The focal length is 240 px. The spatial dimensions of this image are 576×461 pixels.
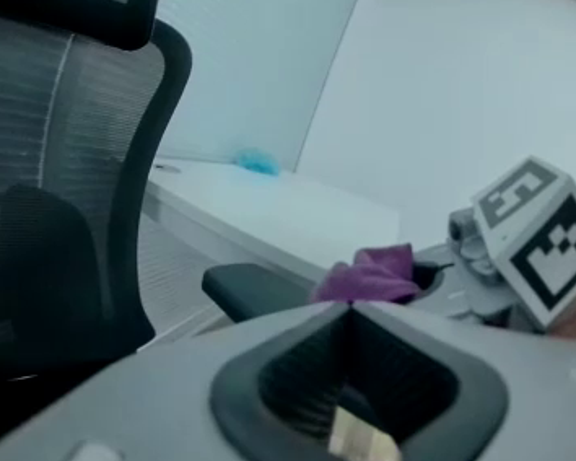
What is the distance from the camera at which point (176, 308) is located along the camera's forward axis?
0.938m

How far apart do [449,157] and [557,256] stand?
127.4cm

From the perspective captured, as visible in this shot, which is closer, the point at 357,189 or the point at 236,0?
the point at 236,0

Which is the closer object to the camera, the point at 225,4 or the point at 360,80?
the point at 225,4

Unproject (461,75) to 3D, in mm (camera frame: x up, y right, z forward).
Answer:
(838, 944, 966)

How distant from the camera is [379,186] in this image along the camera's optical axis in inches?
47.71

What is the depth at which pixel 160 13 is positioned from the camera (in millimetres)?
400

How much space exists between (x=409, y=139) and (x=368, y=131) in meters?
0.226

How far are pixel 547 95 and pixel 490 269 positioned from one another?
1.698 meters

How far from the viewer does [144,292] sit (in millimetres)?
765

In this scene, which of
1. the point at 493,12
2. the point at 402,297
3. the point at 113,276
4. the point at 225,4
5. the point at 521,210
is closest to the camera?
the point at 521,210

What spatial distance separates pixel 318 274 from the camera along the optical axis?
0.317 meters

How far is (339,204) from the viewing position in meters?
0.762

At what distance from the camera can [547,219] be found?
0.081 metres

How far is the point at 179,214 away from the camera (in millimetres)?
410

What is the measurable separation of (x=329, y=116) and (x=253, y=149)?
0.598 m

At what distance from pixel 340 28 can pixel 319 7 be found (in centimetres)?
29.6

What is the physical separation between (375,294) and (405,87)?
135.2 cm

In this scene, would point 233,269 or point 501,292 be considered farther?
point 233,269

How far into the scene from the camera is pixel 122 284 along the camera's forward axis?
0.363m

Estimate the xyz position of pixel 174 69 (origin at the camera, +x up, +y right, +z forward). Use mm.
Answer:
(257, -200, 346)

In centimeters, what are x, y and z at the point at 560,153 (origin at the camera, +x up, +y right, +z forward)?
(36.6, 152.5, 82.7)

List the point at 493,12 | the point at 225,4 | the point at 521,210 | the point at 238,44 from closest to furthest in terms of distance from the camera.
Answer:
the point at 521,210, the point at 225,4, the point at 238,44, the point at 493,12
